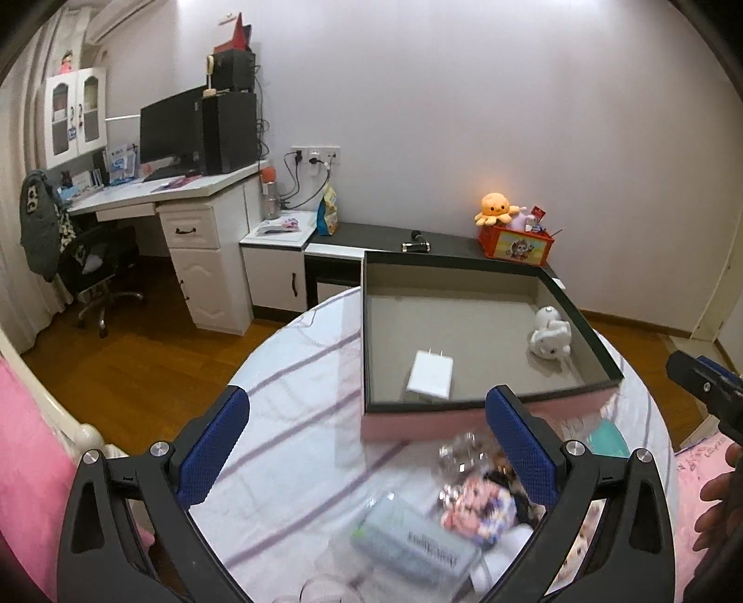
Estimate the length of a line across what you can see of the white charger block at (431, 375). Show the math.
Physical size: about 3.8 cm
Edges: (411, 370), (451, 380)
Size in the image = sqrt((451 - 411)^2 + (380 - 370)^2) = 41 px
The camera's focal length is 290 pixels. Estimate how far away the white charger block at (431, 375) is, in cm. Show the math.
Distance = focal length * physical size / size in the image = 290 * 3.8 / 41 = 26.9 cm
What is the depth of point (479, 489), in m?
0.17
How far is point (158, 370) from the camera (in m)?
1.06
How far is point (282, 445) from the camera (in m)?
0.21
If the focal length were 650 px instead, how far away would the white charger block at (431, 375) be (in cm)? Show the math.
Distance = focal length * physical size / size in the image = 650 * 3.8 / 41 = 60.2 cm
